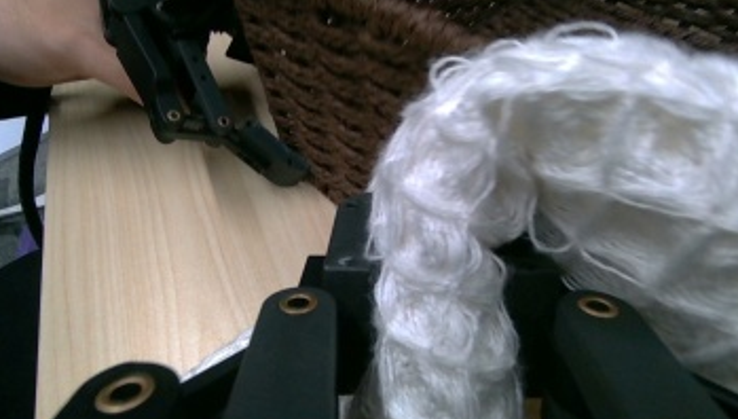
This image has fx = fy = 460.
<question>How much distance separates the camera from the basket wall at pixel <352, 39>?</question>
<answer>13.8 cm.</answer>
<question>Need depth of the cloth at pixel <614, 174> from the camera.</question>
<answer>7.0 cm.</answer>
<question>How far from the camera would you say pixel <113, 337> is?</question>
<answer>19.9 cm.</answer>
